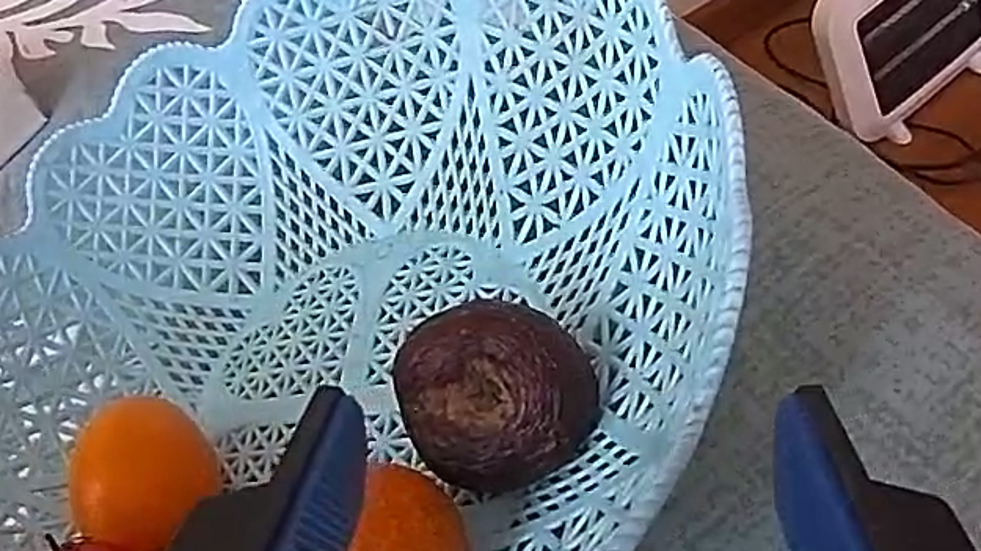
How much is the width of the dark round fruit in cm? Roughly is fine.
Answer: Just about 4 centimetres.
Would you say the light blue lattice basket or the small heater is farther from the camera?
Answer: The small heater is further away.
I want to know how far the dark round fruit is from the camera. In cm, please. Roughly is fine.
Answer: Around 18 centimetres.
